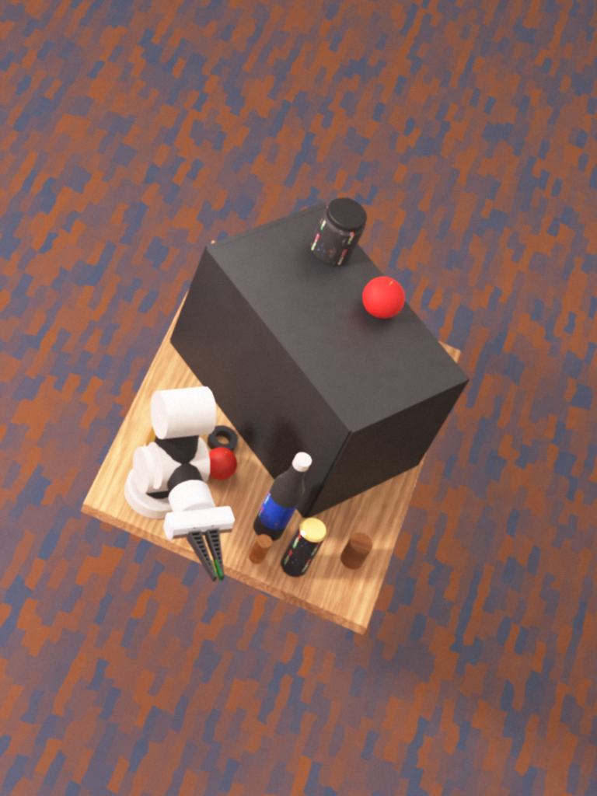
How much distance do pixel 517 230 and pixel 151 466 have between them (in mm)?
2234

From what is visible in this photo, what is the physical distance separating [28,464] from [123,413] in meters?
0.293

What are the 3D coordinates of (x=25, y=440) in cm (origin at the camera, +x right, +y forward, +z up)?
(-64.6, 445.7, -10.0)

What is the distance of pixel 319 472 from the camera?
3525 millimetres

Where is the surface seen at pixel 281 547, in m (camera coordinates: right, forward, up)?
(-0.033, 3.566, -0.283)

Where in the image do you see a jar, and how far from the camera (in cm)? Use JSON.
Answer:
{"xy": [339, 231], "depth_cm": 356.2}

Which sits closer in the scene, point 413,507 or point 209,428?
point 209,428

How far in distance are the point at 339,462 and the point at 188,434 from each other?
30.5 centimetres

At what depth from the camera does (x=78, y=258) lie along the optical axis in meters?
4.843

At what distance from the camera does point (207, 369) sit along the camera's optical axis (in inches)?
146.01

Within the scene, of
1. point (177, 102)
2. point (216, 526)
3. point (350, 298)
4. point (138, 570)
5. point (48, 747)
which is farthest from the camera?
point (177, 102)

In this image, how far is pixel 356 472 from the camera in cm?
358.4

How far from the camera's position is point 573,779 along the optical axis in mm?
4339

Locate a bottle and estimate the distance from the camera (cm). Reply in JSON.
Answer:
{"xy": [282, 499], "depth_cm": 346.2}

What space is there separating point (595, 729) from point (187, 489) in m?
1.528

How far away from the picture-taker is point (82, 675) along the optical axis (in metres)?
4.128

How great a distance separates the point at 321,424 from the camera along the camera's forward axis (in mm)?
3465

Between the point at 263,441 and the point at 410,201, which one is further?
the point at 410,201

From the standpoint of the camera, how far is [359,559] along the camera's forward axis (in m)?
3.557
